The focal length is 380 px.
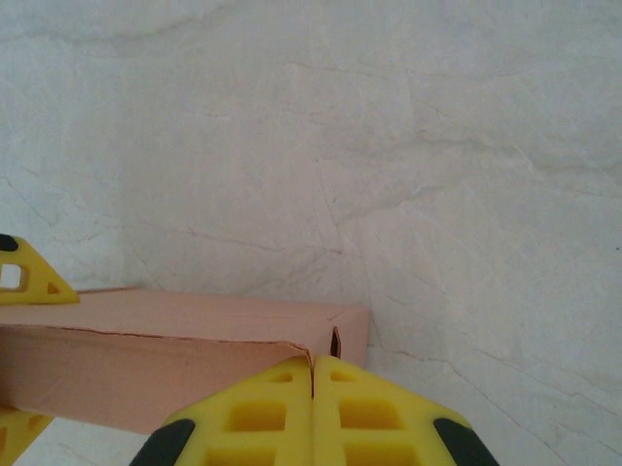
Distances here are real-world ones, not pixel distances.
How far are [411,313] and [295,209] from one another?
9.0 cm

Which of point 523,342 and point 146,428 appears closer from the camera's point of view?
point 146,428

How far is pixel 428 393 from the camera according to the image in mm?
203

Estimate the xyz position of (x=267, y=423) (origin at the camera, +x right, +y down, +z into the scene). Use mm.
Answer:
(-7, 36, 73)

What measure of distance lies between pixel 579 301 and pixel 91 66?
0.353 m

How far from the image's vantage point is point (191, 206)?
0.820ft

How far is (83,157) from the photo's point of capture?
0.903 feet

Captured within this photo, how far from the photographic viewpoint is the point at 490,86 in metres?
0.217

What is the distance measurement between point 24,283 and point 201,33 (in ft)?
0.666

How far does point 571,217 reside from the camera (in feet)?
0.653

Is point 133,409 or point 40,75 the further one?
point 40,75

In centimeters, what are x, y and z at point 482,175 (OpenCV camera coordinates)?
(9.8, -3.3, 21.2)

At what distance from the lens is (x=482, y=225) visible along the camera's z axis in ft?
0.684

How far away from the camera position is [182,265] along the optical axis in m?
0.246

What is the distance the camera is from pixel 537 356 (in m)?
0.194

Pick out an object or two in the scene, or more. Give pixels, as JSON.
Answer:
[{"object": "paper box", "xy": [194, 325]}]

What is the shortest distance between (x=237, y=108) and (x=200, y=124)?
0.028 meters

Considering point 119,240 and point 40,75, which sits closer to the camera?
point 119,240
